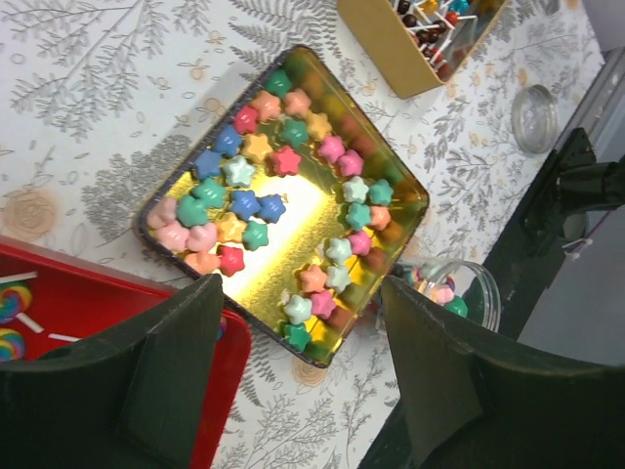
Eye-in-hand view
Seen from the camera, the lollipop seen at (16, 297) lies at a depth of 22.1 centimetres.
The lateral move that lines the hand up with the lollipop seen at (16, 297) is 16.8 centimetres left.
